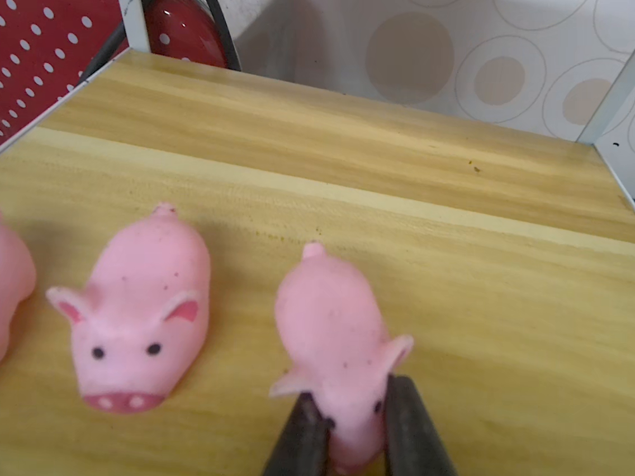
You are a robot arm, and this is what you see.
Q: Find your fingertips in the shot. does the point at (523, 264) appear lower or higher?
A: higher
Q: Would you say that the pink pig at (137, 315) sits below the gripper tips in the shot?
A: no
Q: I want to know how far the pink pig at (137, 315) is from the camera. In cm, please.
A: 8.8 centimeters
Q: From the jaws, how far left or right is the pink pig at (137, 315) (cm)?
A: left by 5.2 centimeters
